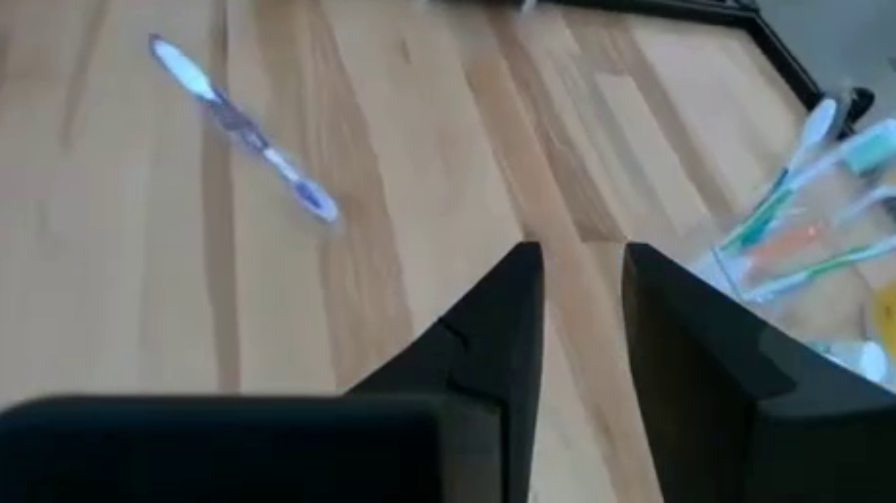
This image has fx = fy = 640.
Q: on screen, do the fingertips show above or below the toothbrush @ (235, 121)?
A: Below
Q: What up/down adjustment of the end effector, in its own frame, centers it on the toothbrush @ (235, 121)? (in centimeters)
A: Down 6.1 centimeters
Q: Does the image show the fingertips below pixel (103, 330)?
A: No
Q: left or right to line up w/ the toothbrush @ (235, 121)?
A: Left
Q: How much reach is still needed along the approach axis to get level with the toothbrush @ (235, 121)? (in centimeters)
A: 28.4 centimeters
